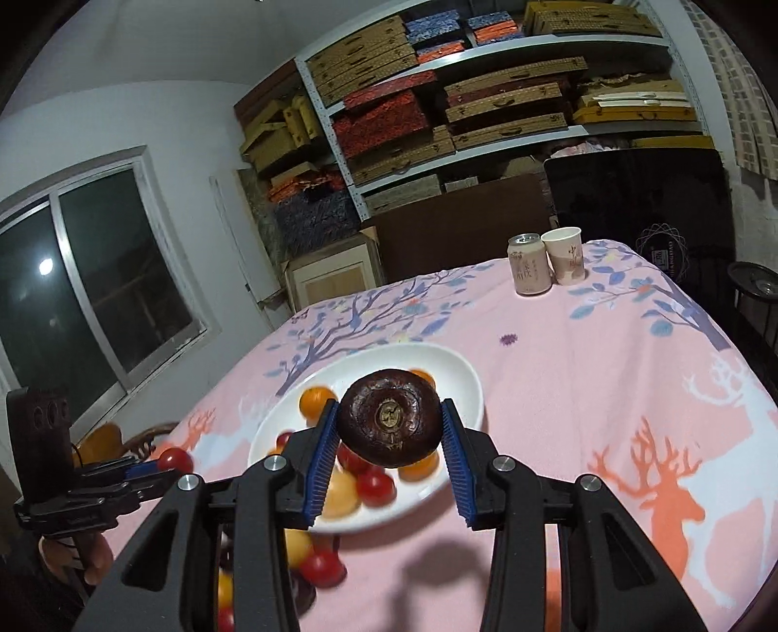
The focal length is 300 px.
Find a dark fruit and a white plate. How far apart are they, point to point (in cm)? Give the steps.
Dark fruit: pixel (390, 417), depth ≈ 10.7 cm
White plate: pixel (455, 376), depth ≈ 30.9 cm
Gap in the image plane ≈ 7.0 cm
Depth gap = 30.9 - 10.7 = 20.2 cm
Straight-line distance = sqrt(gap in the image plane^2 + depth gap^2) = sqrt(7.0^2 + 20.2^2) = 21.4 cm
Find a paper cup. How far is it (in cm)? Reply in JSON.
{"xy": [563, 242], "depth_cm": 39.4}
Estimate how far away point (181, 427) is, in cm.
44.6
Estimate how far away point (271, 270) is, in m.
1.726
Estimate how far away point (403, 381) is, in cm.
11.7
